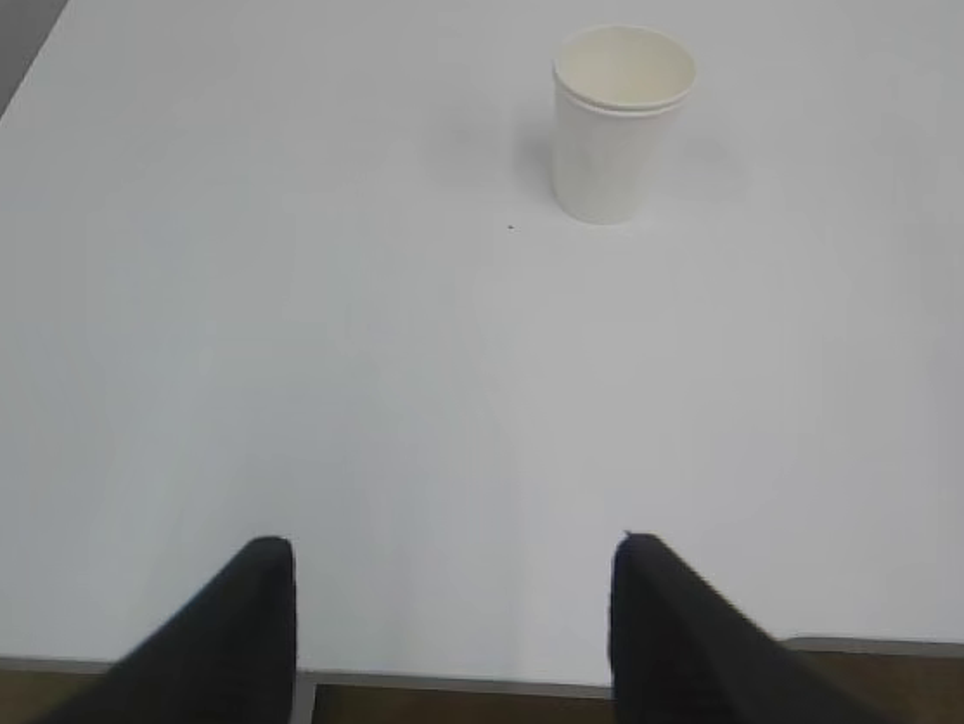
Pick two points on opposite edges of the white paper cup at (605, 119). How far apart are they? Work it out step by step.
Actual size ≈ 6.0 cm
Opposite edges: (555, 98), (660, 143)
Size in the image = √((660 − 555)² + (143 − 98)²) = 114 px
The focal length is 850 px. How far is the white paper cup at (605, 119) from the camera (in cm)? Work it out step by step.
Distance from the camera = focal length × actual size / size in the image = 850 × 6.0 / 114 = 44.7 cm
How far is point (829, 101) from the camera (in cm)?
56.8
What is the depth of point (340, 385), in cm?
42.5
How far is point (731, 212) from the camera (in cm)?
50.7
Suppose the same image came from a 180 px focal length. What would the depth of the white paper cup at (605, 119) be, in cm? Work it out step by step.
Distance from the camera = focal length × actual size / size in the image = 180 × 6.0 / 114 = 9.5 cm
